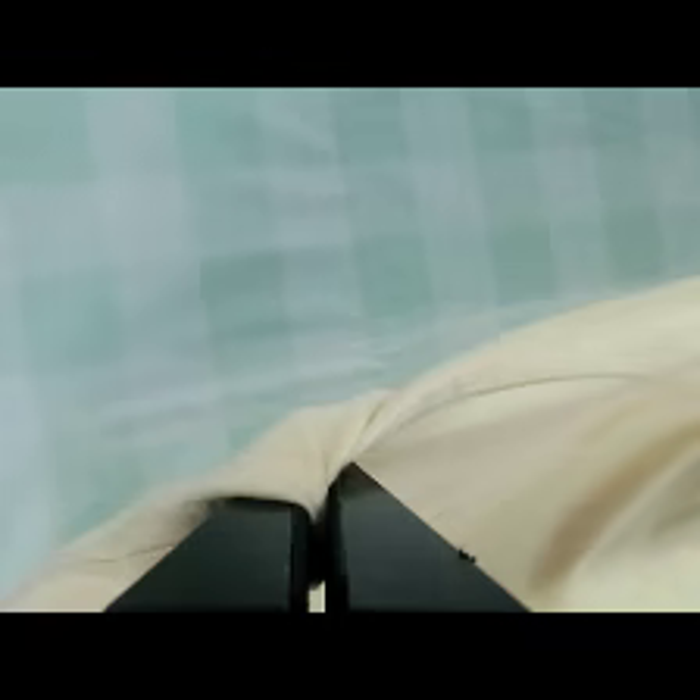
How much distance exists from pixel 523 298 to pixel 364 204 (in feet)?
0.335

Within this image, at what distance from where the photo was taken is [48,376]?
12.45 inches

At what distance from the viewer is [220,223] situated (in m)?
0.347

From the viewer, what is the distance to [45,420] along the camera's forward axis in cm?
31.5

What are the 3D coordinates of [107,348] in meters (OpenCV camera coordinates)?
(-0.095, -0.006, 0.326)

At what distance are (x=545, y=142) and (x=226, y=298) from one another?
8.02 inches

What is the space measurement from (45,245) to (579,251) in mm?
280

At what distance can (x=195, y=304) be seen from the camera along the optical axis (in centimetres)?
34.0

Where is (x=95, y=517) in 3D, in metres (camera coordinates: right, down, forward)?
(-0.098, 0.066, 0.319)

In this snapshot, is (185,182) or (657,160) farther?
(657,160)

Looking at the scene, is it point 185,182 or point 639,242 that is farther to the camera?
point 639,242

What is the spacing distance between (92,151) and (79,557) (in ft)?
0.573

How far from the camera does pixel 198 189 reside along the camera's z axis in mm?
344

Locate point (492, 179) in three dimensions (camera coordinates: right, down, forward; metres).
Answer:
(0.089, -0.098, 0.402)

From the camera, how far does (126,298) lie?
33.0cm

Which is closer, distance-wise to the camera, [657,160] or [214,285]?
[214,285]

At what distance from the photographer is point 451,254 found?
1.280 feet

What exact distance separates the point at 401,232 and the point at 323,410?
0.100 metres

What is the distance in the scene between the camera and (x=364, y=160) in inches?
14.78

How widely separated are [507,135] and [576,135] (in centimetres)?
4.6

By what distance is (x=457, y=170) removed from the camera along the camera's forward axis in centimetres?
39.5
